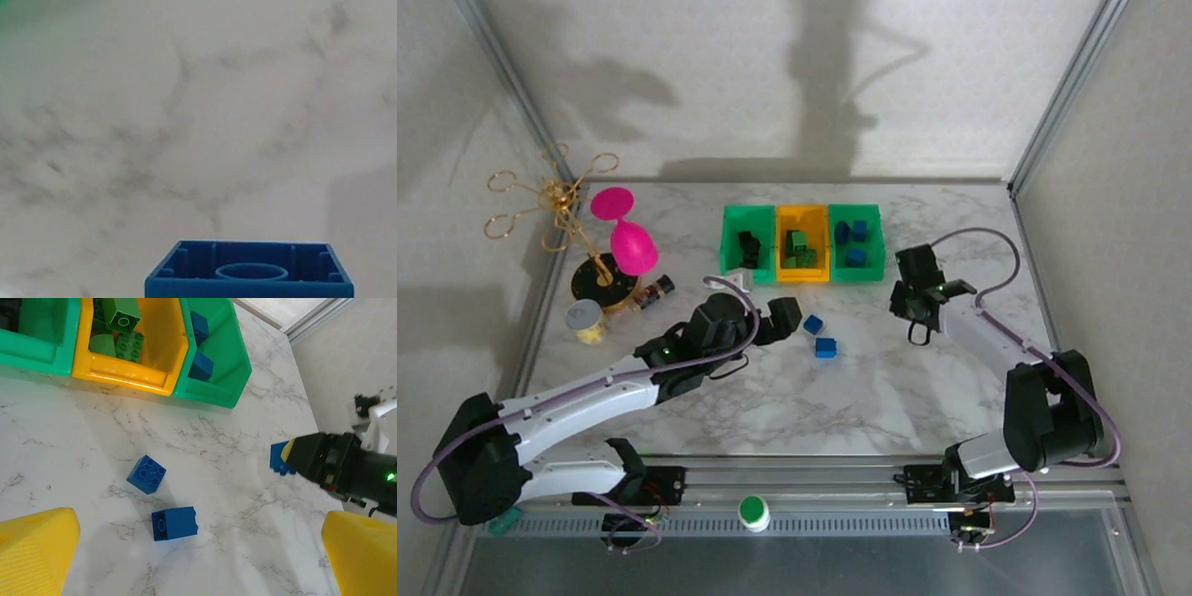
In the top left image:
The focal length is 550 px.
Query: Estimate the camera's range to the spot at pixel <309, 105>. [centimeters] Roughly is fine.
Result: Estimated at 16 cm.
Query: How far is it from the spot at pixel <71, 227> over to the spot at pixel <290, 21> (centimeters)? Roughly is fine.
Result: 9 cm or so.
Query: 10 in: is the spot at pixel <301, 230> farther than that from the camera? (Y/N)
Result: N.
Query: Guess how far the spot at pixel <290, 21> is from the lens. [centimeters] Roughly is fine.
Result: Roughly 17 cm.
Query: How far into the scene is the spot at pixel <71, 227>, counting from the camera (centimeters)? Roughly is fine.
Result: Approximately 17 cm.
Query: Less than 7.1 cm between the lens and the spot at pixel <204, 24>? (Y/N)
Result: N.
